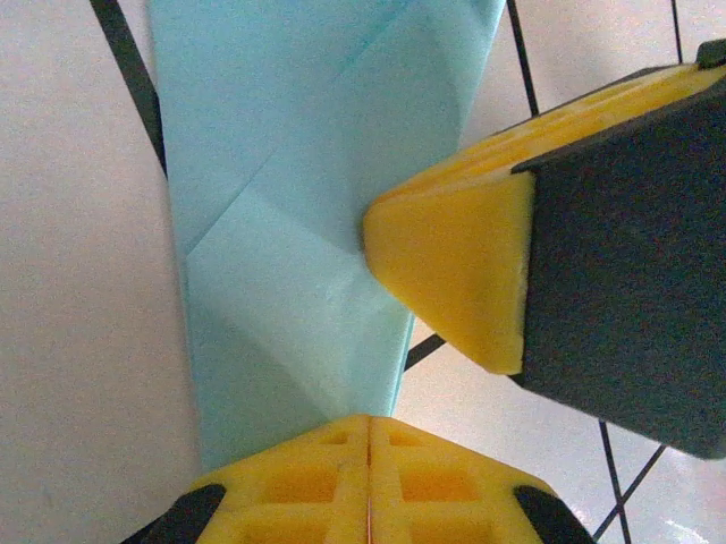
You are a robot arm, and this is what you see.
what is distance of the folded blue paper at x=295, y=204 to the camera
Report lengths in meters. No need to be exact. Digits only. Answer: 0.09
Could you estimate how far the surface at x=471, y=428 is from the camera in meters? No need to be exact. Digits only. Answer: 0.12
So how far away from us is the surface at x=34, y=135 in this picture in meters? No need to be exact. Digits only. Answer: 0.06
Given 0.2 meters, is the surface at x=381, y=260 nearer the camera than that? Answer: yes
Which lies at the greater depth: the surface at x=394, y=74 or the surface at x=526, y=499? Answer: surface at x=394, y=74
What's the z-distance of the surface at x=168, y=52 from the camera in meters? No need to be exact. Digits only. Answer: 0.07
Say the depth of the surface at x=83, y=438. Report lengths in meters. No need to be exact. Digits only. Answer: 0.07
